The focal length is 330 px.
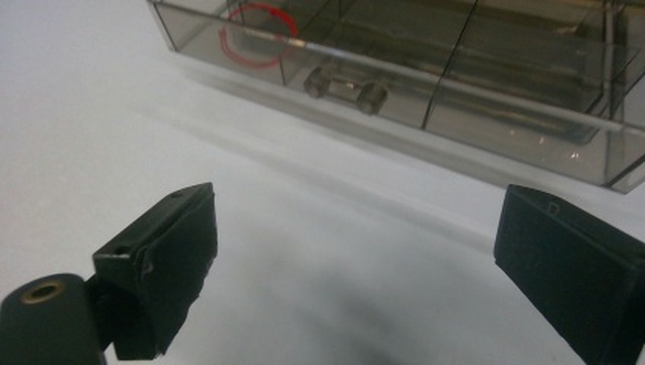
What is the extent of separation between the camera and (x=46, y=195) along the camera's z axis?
6.87 inches

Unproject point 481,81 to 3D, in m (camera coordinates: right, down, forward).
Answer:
(0.089, -0.056, 0.184)

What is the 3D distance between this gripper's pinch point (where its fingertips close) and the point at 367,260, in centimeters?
4.9

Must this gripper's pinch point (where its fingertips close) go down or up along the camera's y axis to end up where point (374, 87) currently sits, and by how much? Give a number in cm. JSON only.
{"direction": "up", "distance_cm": 4.6}

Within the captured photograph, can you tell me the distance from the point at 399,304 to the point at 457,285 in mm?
27

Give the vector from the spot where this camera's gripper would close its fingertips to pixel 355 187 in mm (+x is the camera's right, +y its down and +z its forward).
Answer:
(9, -4, 61)

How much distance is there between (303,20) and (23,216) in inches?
7.41

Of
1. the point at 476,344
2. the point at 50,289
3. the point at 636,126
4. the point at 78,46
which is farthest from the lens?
the point at 78,46

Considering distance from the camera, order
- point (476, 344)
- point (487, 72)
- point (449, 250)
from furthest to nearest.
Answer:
1. point (487, 72)
2. point (449, 250)
3. point (476, 344)

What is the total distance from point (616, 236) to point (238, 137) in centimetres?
17.4

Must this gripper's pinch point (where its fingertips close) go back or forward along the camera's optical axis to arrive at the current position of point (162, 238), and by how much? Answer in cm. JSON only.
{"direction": "back", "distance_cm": 4.7}

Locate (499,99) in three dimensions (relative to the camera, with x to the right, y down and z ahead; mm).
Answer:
(63, -29, 117)

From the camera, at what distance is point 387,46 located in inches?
7.62

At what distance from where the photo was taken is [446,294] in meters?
0.140

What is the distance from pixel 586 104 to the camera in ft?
0.548

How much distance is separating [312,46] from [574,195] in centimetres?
15.0

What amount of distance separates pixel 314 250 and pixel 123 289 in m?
0.100

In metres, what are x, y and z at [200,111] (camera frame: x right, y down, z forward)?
(-0.078, -0.045, 0.210)

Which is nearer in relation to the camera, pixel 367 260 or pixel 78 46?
pixel 367 260

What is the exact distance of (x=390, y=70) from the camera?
5.14 inches

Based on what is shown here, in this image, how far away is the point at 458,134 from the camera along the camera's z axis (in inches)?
5.46

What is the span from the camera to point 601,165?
0.119 meters

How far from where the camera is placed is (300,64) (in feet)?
0.495

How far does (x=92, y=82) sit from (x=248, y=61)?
0.459 feet

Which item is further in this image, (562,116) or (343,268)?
(343,268)

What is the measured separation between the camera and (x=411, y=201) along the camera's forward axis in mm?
168

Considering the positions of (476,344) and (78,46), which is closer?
(476,344)
